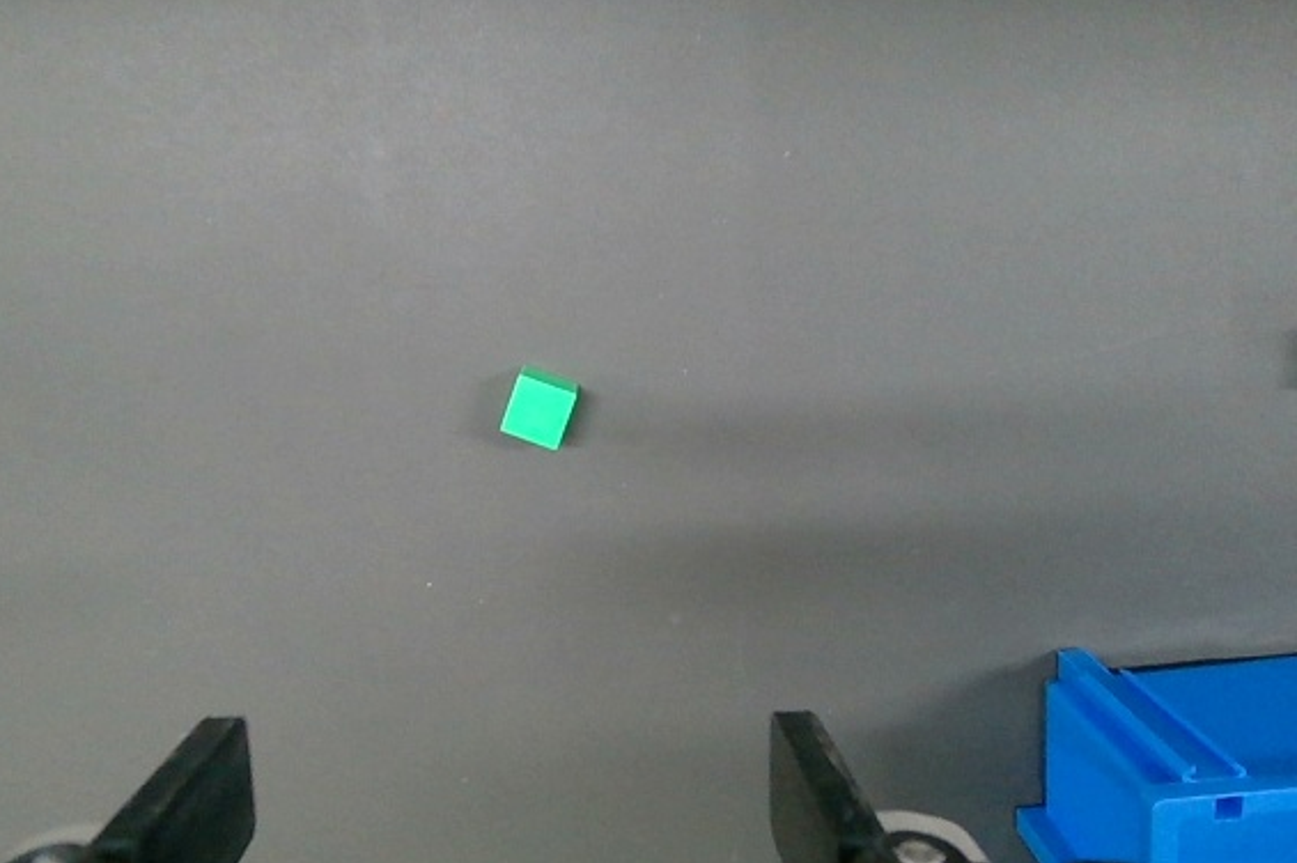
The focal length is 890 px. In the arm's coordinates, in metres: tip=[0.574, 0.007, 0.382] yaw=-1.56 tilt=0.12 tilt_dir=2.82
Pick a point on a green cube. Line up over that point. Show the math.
Green cube: pixel (540, 409)
Going straight down, the gripper lands at: (577, 410)
Offset right in the picture ~ -0.021 m
Offset up in the picture ~ 0.006 m
Picture right, in the arm's axes = (cos(yaw), sin(yaw)) = (cos(-1.56), sin(-1.56)) = (0.011, -1.000)
Picture up, in the arm's axes = (-sin(yaw), cos(yaw)) = (1.000, 0.011)
Move = offset right * picture right + offset up * picture up = -0.021 * (0.011, -1.000) + 0.006 * (1.000, 0.011) = (0.006, 0.021) m
Goal = tip + move = (0.574, 0.007) + (0.006, 0.021) = (0.580, 0.028) m
Distance to move = sqrt(0.006**2 + 0.021**2) = 0.022 m
Lined up before moving (within 0.02 m)? 0.022 >= 0.02, so no
